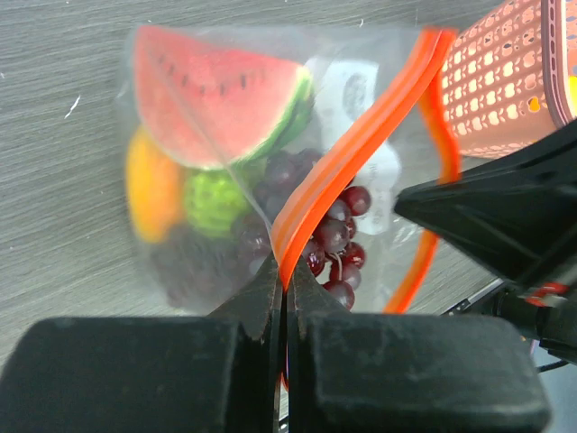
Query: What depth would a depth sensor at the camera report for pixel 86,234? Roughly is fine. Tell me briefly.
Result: It's roughly 32cm from the lens.
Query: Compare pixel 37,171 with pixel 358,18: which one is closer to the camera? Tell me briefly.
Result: Pixel 37,171, I think.
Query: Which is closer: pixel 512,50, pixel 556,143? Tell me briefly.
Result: Pixel 556,143.
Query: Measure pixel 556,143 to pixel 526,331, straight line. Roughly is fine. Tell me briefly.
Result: About 39cm, straight-line.
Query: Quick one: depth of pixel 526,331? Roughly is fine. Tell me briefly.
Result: Its depth is about 46cm.
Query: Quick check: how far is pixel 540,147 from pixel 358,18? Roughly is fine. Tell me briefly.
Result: It's about 34cm.
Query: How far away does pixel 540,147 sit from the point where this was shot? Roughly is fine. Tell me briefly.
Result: Maybe 18cm.
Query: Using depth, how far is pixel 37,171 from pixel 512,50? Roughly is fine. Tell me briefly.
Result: That's roughly 47cm.
